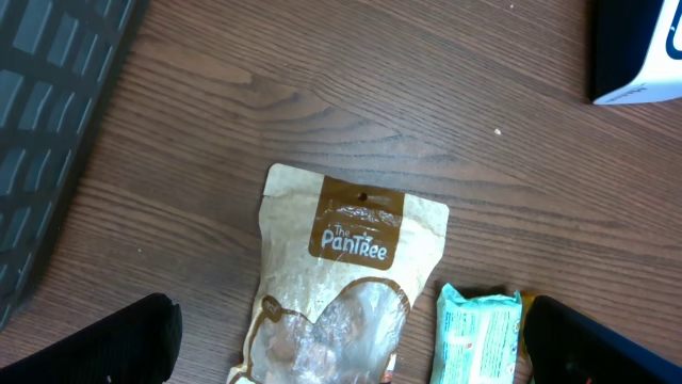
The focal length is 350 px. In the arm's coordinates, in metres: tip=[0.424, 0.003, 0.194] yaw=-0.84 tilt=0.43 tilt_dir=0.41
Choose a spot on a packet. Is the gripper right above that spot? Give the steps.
Packet: pixel (480, 321)
Where the gripper would land: (308, 225)
Error right in the picture ≈ 0.143 m
Error up in the picture ≈ -0.083 m
Picture right, in the arm's axes = (cos(yaw), sin(yaw)) = (cos(-0.84), sin(-0.84)) = (0.667, -0.745)
Picture up, in the arm's axes = (-sin(yaw), cos(yaw)) = (0.745, 0.667)
Move = error right * picture right + error up * picture up = 0.143 * (0.667, -0.745) + (-0.083) * (0.745, 0.667) = (0.034, -0.162) m
Goal = tip + move = (0.424, 0.003) + (0.034, -0.162) = (0.458, -0.159) m
Distance to move = sqrt(0.034^2 + (-0.162)^2) = 0.166 m
Lined up (within 0.02 m)? 0.166 >= 0.02, so no
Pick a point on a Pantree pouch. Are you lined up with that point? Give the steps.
Pantree pouch: pixel (354, 236)
Where the gripper would land: (308, 225)
Error right in the picture ≈ 0.035 m
Error up in the picture ≈ -0.009 m
Picture right, in the arm's axes = (cos(yaw), sin(yaw)) = (cos(-0.84), sin(-0.84)) = (0.667, -0.745)
Picture up, in the arm's axes = (-sin(yaw), cos(yaw)) = (0.745, 0.667)
Move = error right * picture right + error up * picture up = 0.035 * (0.667, -0.745) + (-0.009) * (0.745, 0.667) = (0.017, -0.032) m
Goal = tip + move = (0.424, 0.003) + (0.017, -0.032) = (0.441, -0.029) m
Distance to move = sqrt(0.017^2 + (-0.032)^2) = 0.036 m
Lined up (within 0.02 m)? 0.036 >= 0.02, so no
